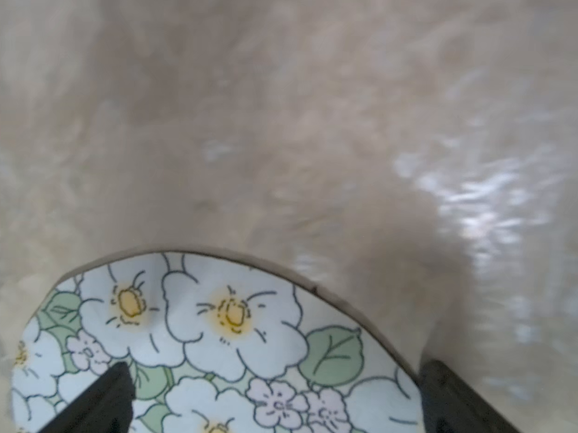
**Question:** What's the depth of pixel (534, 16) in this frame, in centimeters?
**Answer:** 7.0 centimeters

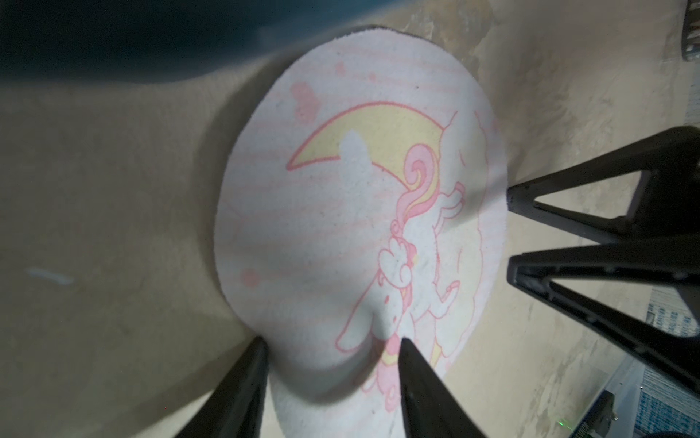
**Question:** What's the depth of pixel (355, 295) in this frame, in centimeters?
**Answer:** 10.6 centimeters

